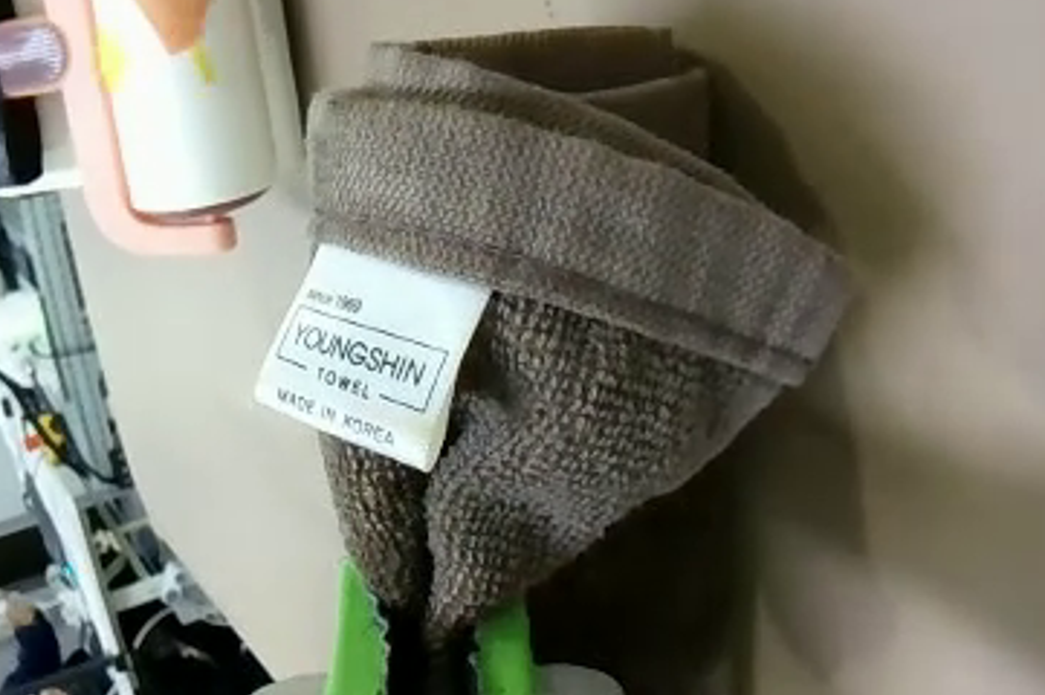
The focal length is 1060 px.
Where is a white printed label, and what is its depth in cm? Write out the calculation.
Position in the image: (377, 354)
Opposite edges: (341, 439), (396, 265)
Size in pixels = √((396 - 341)² + (439 - 265)²) = 182 px
Physical size ≈ 2.1 cm
Distance = focal length · physical size / size in pixels = 1060 · 2.1 / 182 = 12.2 cm
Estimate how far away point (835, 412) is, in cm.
17.3
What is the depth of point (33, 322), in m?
2.017
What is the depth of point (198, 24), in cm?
29.8
